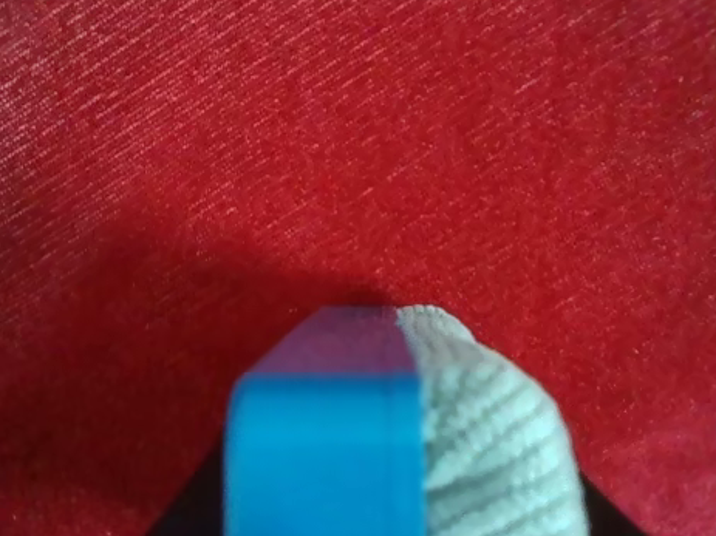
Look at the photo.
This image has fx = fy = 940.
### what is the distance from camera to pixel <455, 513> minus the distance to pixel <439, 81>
approx. -9.3 cm

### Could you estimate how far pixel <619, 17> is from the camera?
approx. 17.1 cm

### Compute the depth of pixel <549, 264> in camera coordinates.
approx. 18.4 cm

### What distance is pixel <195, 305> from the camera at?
approx. 17.6 cm

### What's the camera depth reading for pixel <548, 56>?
approx. 17.2 cm

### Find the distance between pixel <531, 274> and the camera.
approx. 18.4 cm

